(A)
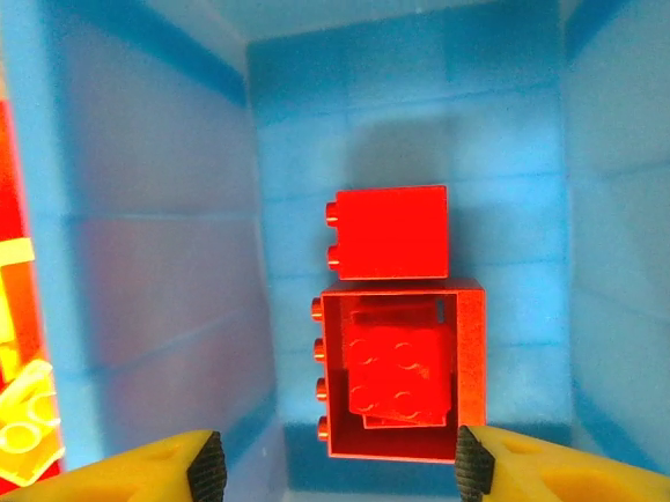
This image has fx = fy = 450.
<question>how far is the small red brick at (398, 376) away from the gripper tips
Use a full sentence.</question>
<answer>From the fingertips, the distance to the small red brick at (398, 376) comes to 6.7 centimetres.</answer>
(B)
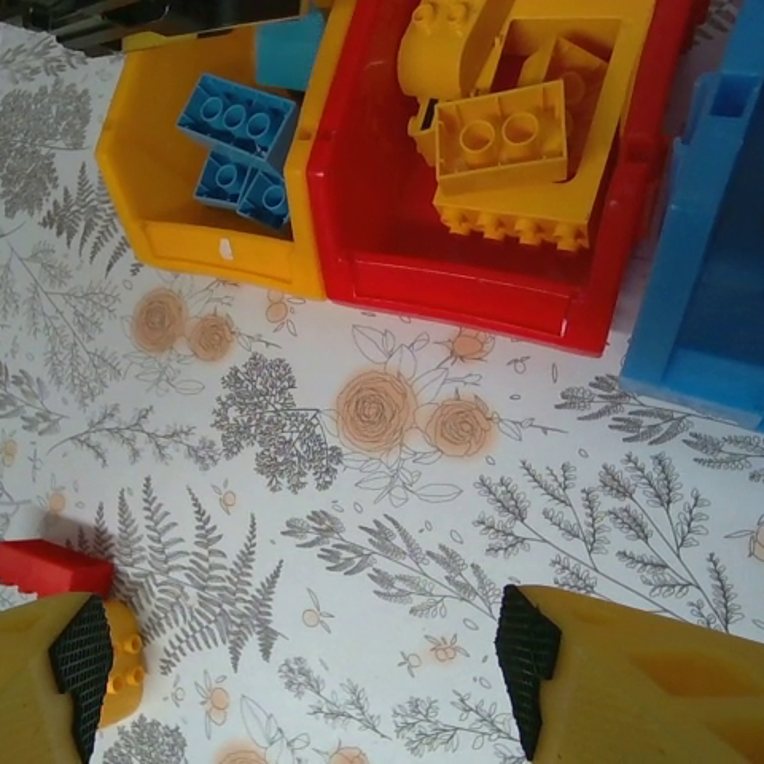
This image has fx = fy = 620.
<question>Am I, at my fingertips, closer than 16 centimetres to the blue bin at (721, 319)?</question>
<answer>No</answer>
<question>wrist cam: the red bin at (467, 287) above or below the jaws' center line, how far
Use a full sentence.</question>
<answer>The tool-frame vertical offset from the gripper line to the red bin at (467, 287) comes out to 0.1 centimetres up.</answer>
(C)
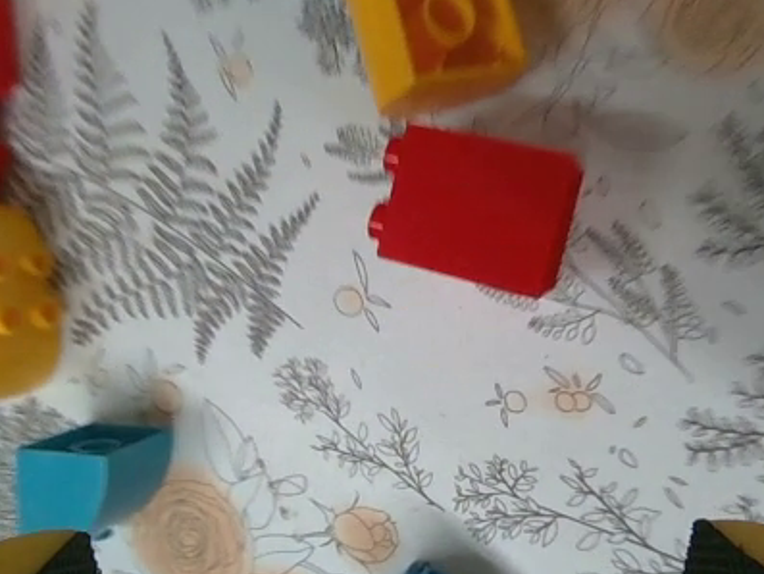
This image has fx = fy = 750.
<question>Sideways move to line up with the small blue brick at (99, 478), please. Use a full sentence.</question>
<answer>The side offset from the fingertips to the small blue brick at (99, 478) works out to 7.6 centimetres left.</answer>
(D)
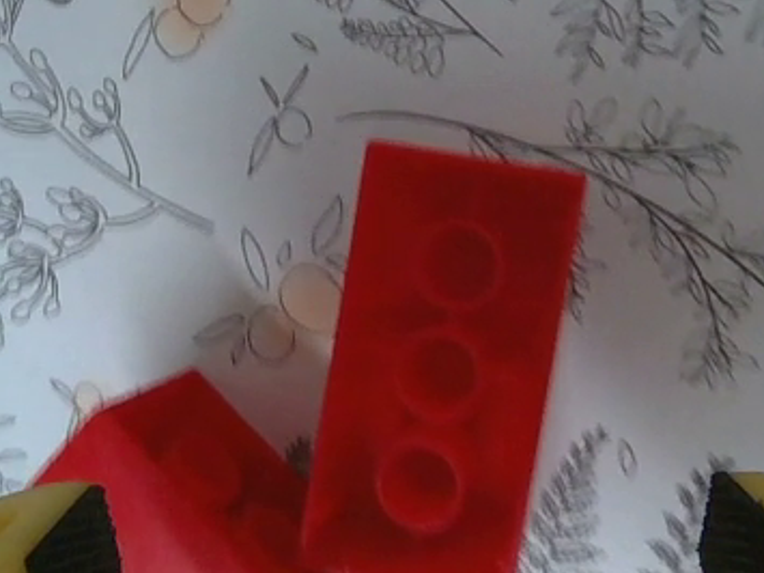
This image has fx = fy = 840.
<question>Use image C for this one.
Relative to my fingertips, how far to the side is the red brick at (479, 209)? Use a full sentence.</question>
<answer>Relative to the jaws, the side-to-side position of the red brick at (479, 209) is 2.1 centimetres right.</answer>
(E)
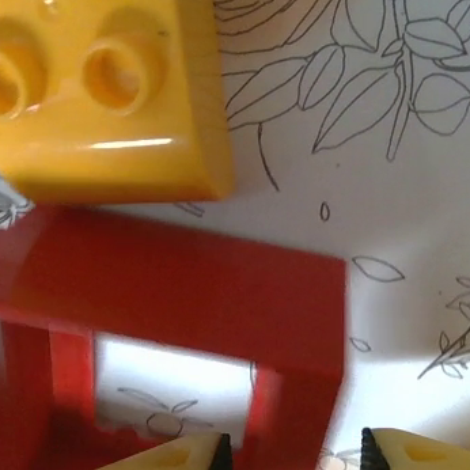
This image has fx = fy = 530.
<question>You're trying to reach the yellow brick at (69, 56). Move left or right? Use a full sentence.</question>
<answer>Relative to the gripper, the yellow brick at (69, 56) is on the left.</answer>
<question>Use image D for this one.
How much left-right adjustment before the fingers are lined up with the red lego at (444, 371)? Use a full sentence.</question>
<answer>The off-center distance of the red lego at (444, 371) from the gripper centerline is 0.6 centimetres right.</answer>
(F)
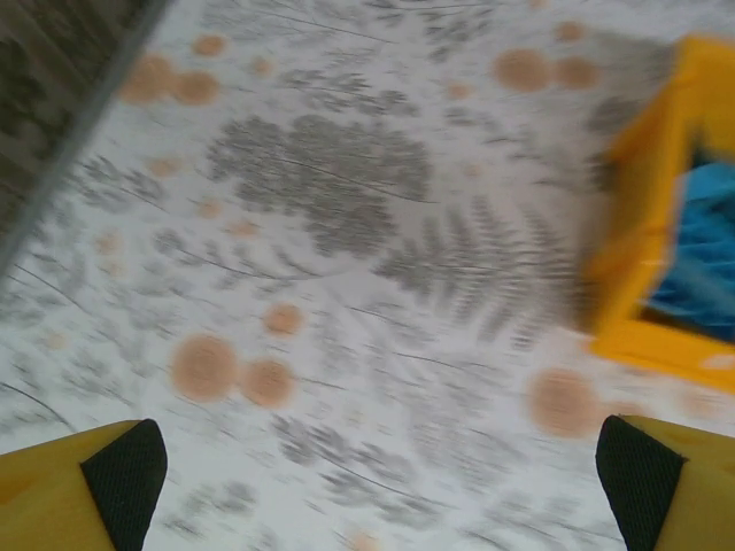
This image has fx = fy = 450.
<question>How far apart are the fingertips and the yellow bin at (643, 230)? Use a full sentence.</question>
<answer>From the end effector fingertips to the yellow bin at (643, 230) it is 19.5 centimetres.</answer>
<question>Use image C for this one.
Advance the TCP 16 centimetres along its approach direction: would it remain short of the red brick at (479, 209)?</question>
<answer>No</answer>
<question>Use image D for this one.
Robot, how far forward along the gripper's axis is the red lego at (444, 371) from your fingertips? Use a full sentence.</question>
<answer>The forward offset of the red lego at (444, 371) from the gripper's fingertips along the tool axis is 2.8 centimetres.</answer>
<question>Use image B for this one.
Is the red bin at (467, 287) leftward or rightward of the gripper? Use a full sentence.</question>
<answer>To line up with the red bin at (467, 287), the gripper must shift right.</answer>
